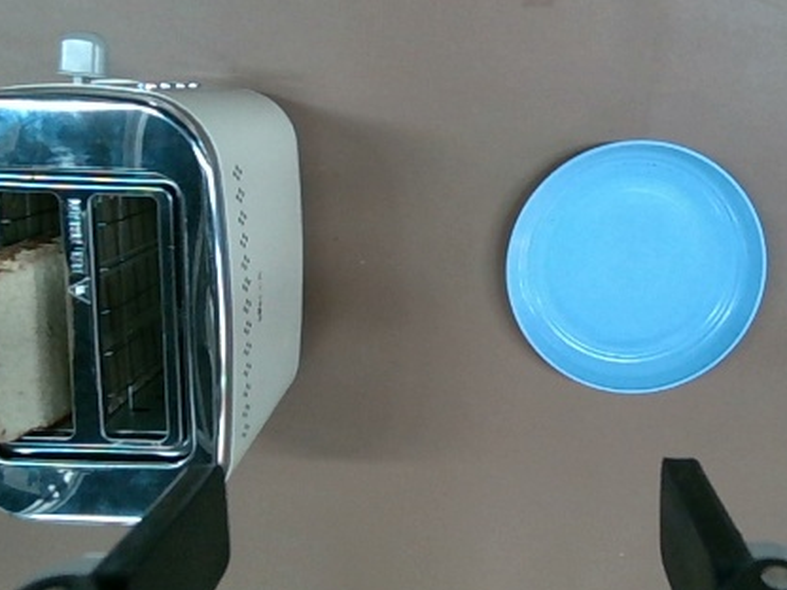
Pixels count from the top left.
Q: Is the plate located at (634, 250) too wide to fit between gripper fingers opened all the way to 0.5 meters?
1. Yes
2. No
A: 2. No
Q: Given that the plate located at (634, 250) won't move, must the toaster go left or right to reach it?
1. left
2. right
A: 2. right
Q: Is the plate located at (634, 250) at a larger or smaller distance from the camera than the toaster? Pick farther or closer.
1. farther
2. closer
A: 1. farther
